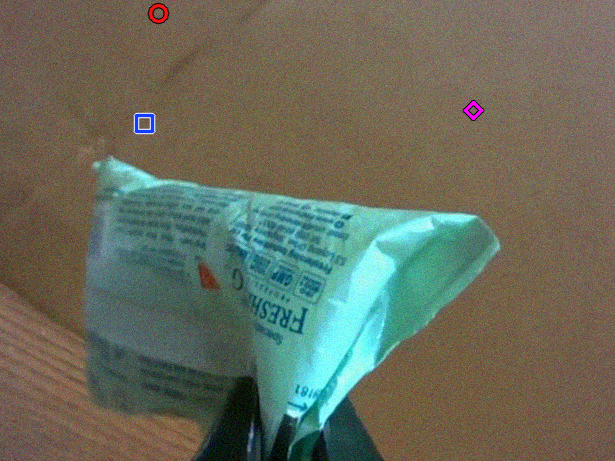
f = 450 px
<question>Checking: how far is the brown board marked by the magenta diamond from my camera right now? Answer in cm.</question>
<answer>28.6</answer>
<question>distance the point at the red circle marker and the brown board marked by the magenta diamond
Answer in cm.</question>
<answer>19.4</answer>
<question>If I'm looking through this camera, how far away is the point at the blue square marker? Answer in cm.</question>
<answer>27.2</answer>
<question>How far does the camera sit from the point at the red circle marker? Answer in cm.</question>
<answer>24.1</answer>
